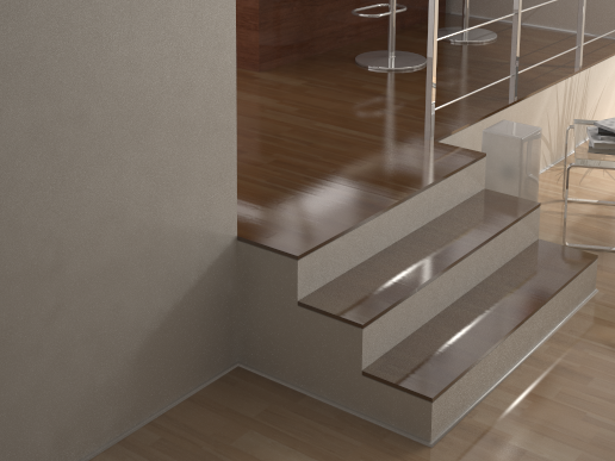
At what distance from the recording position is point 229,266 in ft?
11.4

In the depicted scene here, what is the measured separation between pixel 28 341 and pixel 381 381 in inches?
40.6

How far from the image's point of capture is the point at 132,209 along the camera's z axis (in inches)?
120

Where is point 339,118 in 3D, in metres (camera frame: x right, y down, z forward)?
(0.14, -0.49, 4.61)

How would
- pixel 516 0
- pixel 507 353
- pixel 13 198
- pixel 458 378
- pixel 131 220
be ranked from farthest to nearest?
pixel 516 0, pixel 507 353, pixel 458 378, pixel 131 220, pixel 13 198

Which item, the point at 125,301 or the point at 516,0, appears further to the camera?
the point at 516,0

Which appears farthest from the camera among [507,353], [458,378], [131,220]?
[507,353]

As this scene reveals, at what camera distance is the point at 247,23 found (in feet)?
17.3

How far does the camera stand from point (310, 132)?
4426mm

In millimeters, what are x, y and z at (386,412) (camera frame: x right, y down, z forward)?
(241, 532, 3291)

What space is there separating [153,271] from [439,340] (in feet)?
3.09

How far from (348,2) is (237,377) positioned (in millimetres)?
2838

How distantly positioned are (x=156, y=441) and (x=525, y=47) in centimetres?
349

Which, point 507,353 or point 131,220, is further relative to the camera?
point 507,353

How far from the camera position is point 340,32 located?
5.79m

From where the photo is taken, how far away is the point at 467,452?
10.5 ft

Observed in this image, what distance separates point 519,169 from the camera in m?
4.33

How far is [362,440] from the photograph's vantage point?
325 cm

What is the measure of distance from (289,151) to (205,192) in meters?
0.97

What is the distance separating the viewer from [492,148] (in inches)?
172

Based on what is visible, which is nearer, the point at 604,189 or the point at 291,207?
the point at 291,207

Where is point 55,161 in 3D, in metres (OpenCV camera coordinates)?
(-0.65, -0.18, 2.79)

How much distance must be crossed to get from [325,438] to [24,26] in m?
1.49
